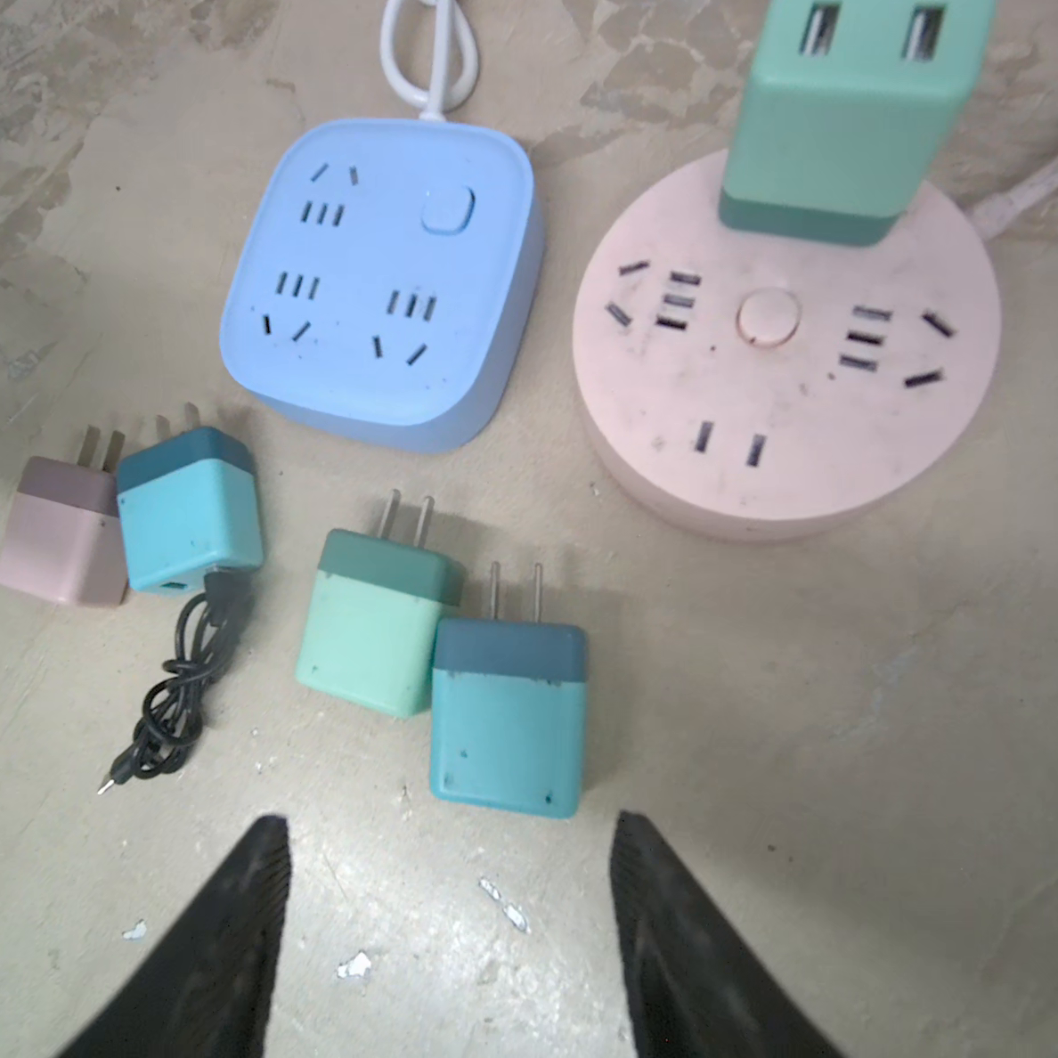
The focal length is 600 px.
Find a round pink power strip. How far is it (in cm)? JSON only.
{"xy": [785, 370], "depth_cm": 15.2}
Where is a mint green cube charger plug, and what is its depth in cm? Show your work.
Pixel: (386, 588)
Edges: (315, 583), (447, 616)
Span in the image = sqrt((447 - 315)^2 + (616 - 583)^2) = 136 px
True span ≈ 4.1 cm
Distance from the camera = focal length * true span / span in the image = 600 * 4.1 / 136 = 18.1 cm
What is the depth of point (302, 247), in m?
0.200
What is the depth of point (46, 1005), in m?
0.205
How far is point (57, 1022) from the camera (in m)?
0.203
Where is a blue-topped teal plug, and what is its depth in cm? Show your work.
Pixel: (505, 666)
Edges: (433, 685), (586, 693)
Span in the image = sqrt((586 - 433)^2 + (693 - 685)^2) = 153 px
True span ≈ 4.0 cm
Distance from the camera = focal length * true span / span in the image = 600 * 4.0 / 153 = 15.7 cm
